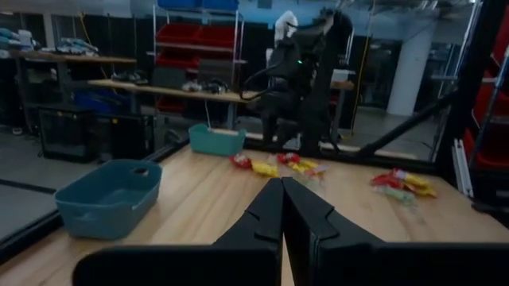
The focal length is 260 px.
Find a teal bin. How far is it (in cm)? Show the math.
Position in the image: (212, 143)
Edge pixels: (189, 136), (243, 144)
Size in pixels = √((243 - 189)² + (144 - 136)²) = 55 px
Real size ≈ 14.8 cm
Depth = focal length × real size / size in pixels = 260 × 14.8 / 55 = 70.0 cm
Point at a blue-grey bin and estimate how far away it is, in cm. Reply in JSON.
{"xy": [117, 210], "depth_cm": 34.1}
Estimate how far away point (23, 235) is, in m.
0.321
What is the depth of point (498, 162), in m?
1.397
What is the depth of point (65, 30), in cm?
393.8
